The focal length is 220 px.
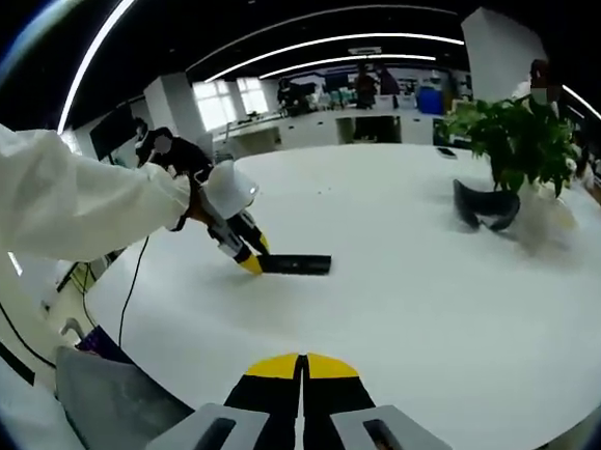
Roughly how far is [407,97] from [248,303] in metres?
3.106

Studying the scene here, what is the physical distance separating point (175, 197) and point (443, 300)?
42.3cm

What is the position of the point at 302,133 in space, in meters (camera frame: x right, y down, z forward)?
(0.025, -1.117, 2.498)

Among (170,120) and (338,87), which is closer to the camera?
(170,120)

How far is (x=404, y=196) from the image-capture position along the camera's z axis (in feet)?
1.745

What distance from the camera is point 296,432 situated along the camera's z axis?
0.158 meters

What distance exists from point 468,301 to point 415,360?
0.437 ft

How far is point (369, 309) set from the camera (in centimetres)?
28.8

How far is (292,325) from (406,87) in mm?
4240

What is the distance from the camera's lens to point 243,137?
2895mm

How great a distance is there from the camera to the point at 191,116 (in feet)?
9.864

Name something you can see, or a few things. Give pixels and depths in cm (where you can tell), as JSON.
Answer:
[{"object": "white table", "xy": [453, 292], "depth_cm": 26.8}, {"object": "potted green plant", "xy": [521, 137]}]

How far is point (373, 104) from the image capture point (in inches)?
106.17

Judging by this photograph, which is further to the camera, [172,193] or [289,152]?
[289,152]

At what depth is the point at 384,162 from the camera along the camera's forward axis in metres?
0.763

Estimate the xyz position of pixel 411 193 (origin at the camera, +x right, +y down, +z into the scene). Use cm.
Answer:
(29.8, -9.2, 53.6)

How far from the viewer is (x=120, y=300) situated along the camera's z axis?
1.342ft

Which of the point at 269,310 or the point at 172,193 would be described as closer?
the point at 172,193
